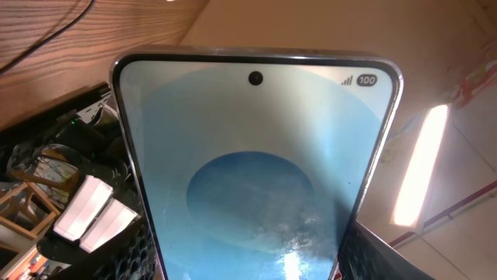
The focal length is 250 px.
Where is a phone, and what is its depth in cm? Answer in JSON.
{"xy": [256, 124], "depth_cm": 6.7}
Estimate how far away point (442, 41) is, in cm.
76.6
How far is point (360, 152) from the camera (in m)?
0.070
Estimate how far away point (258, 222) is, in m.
0.083
